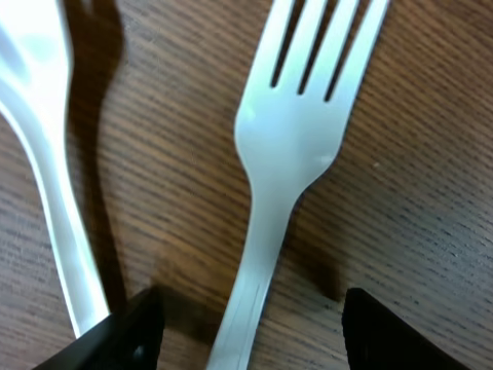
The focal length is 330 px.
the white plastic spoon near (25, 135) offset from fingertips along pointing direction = 0.5 centimetres
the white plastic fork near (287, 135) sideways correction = right: 0.9 centimetres
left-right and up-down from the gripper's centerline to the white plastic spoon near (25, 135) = left: 5.4 centimetres, up: 4.8 centimetres
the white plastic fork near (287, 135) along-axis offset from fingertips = 1.4 centimetres
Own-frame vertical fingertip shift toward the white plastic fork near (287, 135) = up
